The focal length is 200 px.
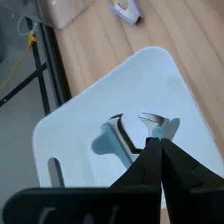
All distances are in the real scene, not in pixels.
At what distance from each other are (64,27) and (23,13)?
2.66 inches

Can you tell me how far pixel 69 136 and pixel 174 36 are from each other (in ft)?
0.64

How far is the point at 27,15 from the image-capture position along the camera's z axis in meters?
0.38

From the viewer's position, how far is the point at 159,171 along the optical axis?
67mm

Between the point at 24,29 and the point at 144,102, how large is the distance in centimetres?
233.9

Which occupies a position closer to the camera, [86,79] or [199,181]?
[199,181]

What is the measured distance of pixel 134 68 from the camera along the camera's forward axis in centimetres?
20.3

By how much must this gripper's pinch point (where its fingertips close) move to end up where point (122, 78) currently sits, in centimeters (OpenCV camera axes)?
(-1.6, -5.5, 10.7)

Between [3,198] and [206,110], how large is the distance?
7.383 feet

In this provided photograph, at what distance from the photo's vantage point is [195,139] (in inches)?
8.56

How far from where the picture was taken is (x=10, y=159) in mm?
2036

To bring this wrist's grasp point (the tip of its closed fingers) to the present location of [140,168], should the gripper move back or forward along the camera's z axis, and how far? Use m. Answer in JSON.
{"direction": "back", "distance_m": 0.036}

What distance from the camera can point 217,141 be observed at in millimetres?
205

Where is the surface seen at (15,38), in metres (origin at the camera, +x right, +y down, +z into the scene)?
(-1.003, -0.779, 2.300)

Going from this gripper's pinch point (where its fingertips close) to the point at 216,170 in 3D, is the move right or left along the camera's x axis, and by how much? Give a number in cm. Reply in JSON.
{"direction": "right", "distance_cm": 8.4}

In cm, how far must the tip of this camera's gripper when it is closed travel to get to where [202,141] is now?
12.9

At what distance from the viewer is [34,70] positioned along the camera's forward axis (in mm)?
2004

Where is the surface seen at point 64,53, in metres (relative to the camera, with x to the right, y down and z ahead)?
(-0.083, -0.106, 0.381)

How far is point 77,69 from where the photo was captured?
35.5 cm

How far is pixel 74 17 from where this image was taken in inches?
14.84

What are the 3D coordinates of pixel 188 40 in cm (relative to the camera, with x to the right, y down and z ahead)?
(9.6, -9.0, 24.1)

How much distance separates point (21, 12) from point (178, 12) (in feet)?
0.88

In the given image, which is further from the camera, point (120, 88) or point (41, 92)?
point (41, 92)

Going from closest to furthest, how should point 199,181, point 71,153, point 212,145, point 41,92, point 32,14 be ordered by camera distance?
point 199,181, point 212,145, point 71,153, point 32,14, point 41,92

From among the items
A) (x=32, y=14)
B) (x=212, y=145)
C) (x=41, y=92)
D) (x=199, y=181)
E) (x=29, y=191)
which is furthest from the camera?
(x=41, y=92)

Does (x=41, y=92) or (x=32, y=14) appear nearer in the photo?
(x=32, y=14)

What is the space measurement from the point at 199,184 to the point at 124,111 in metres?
0.21
